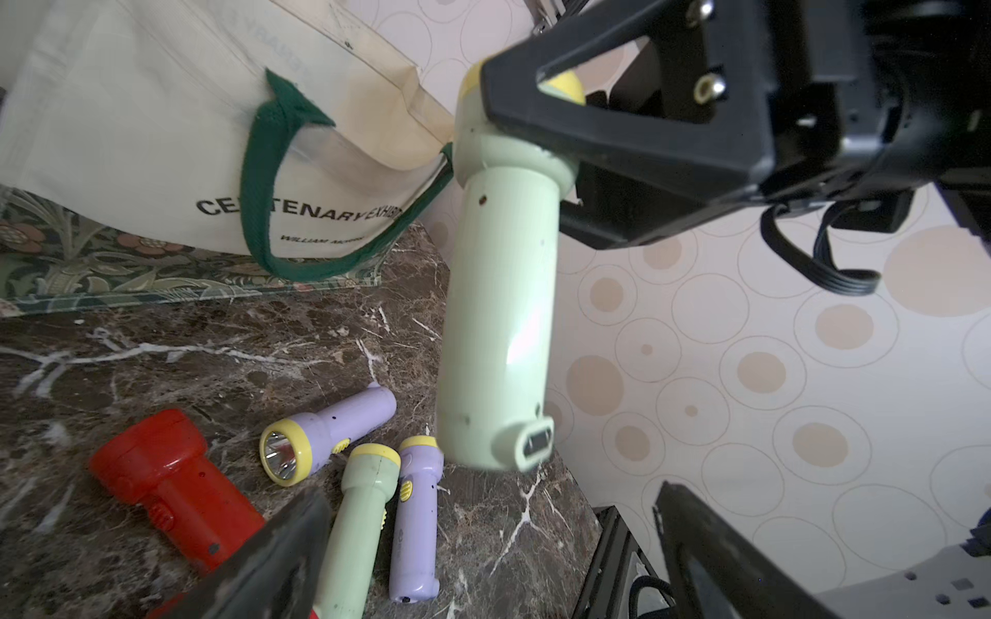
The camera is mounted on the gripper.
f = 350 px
Input: Viewing this photo on a small screen that starts at the top and scrolls down, which of the red flashlight at (153, 467) or the green handle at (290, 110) comes into view last?
[A] the green handle
[B] the red flashlight
Output: B
Input: If every pixel's x is replaced by image width minus x, does the red flashlight at (153, 467) then sit to the right or left of the lilac flashlight at (414, 585)?
[A] left
[B] right
Output: B
Input: Which edge of the image, right or left, should be trimmed inward to remove the red flashlight at (153, 467) while keeping the lilac flashlight at (414, 585)?
[A] left
[B] right
Output: A
Input: If someone denied that the lilac flashlight at (414, 585) is farther from the camera than the green handle, would they be wrong or right?
[A] right
[B] wrong
Output: B
Input: During a left-to-right gripper sweep in the camera's view, is the green handle reached after or before the gripper's present spot?
[A] after
[B] before
Output: B
